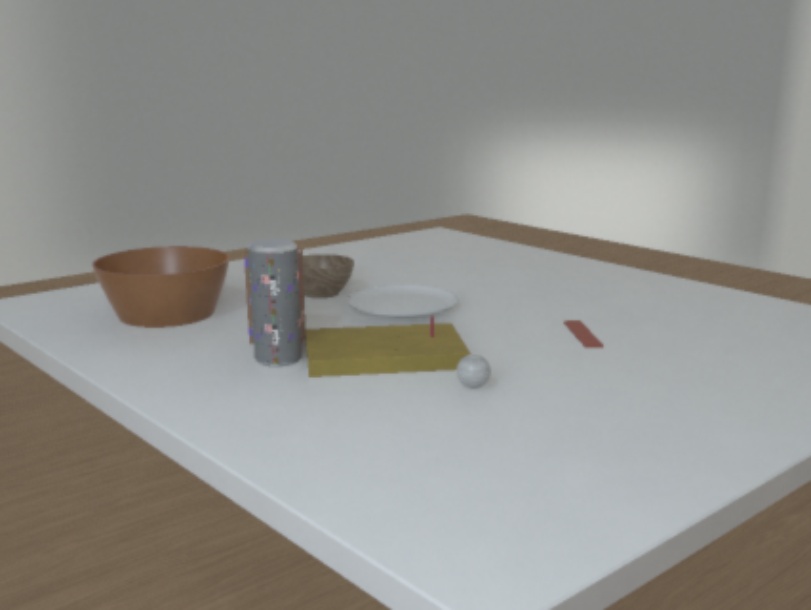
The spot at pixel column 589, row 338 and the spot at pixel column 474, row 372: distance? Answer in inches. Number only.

9.2

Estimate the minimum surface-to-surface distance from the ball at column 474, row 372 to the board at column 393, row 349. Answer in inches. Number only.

1.5

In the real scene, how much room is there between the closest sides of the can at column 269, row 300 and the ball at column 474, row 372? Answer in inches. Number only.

7.4

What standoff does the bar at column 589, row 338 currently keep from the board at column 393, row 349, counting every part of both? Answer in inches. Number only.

5.9

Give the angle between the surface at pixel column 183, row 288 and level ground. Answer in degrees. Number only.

73

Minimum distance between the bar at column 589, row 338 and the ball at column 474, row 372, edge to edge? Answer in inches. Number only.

6.9

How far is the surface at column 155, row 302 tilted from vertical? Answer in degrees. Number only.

20

